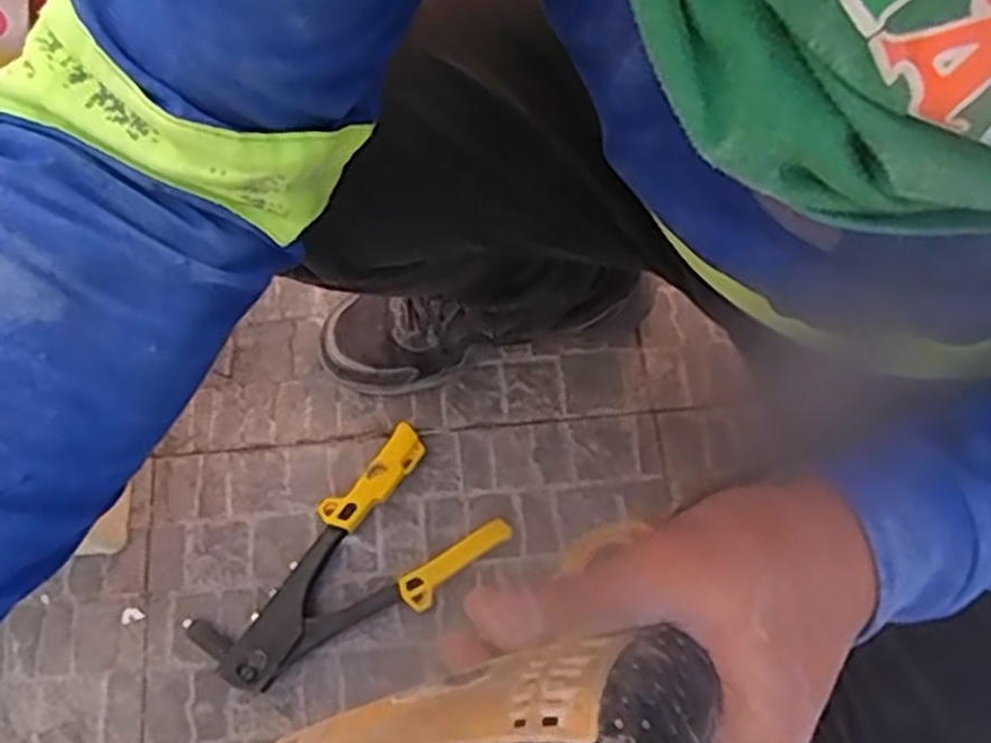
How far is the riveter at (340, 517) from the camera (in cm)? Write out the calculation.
Endpoints: (200, 650), (423, 442)
Actual size: about 24.8 cm
Size in the image = sqrt((423 - 200)^2 + (650 - 442)^2) = 305 px
Focal length: about 840 px
Depth = focal length * actual size / size in the image = 840 * 24.8 / 305 = 68.3 cm
